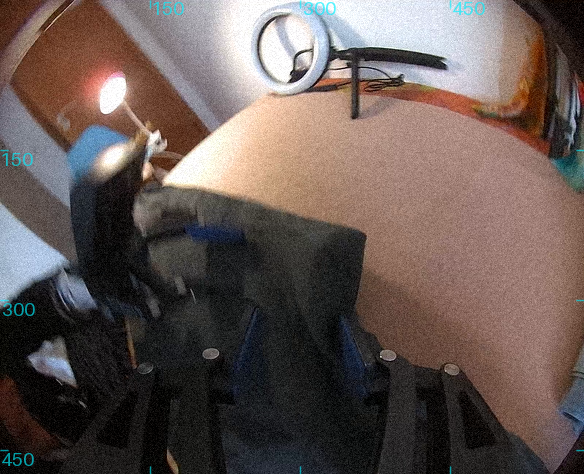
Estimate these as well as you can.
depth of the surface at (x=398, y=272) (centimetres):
15.3
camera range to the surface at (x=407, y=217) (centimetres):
17.1
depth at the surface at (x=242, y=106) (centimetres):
95.4
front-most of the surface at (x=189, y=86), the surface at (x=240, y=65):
surface at (x=240, y=65)
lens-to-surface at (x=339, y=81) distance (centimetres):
37.7
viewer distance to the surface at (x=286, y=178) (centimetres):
26.4
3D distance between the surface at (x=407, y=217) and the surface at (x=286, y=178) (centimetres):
15.2
